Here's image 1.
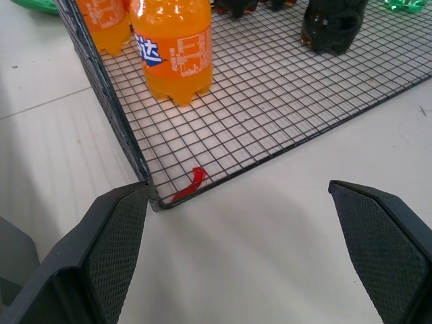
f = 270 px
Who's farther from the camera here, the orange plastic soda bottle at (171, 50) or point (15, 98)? point (15, 98)
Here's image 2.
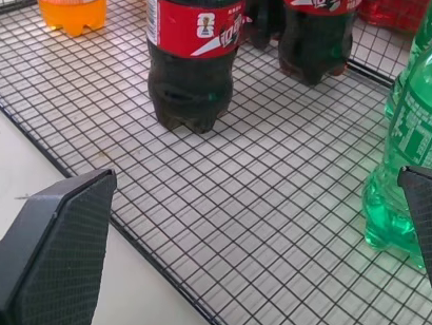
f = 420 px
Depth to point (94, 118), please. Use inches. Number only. 12.2
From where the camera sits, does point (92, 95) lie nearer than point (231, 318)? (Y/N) N
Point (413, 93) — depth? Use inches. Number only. 7.2
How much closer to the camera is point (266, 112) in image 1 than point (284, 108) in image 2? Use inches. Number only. 3.8
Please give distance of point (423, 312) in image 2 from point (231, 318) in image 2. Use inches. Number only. 4.0
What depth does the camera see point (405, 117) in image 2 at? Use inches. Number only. 7.5
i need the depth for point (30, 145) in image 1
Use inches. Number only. 8.5
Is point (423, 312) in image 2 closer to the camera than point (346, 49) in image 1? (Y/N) Y
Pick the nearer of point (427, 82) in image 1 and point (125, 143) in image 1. point (125, 143) in image 1
